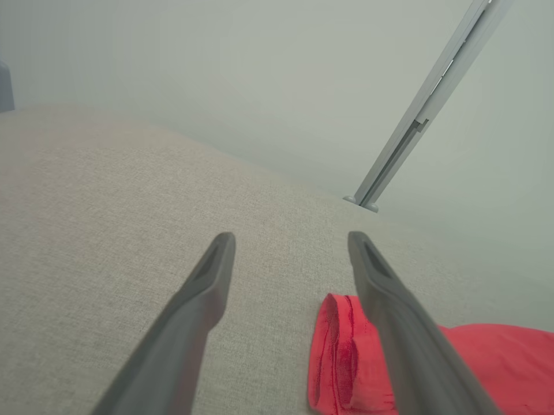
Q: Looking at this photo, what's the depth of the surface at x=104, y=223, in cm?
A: ~25.5 cm
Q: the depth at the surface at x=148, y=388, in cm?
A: ~6.0 cm
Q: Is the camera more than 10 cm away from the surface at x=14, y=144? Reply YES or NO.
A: YES
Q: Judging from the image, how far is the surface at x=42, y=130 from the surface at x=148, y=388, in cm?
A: ~39.3 cm
